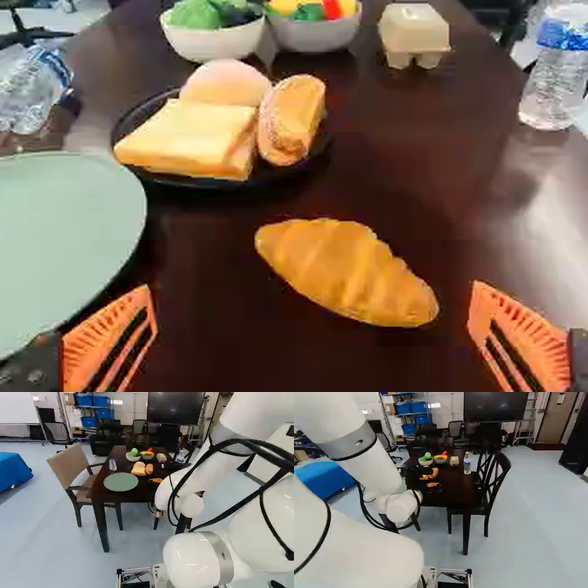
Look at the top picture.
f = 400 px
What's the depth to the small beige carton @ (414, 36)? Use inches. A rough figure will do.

23 inches.

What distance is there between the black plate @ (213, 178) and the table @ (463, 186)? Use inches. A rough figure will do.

10 inches.

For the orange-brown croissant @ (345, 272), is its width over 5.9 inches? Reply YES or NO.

NO.

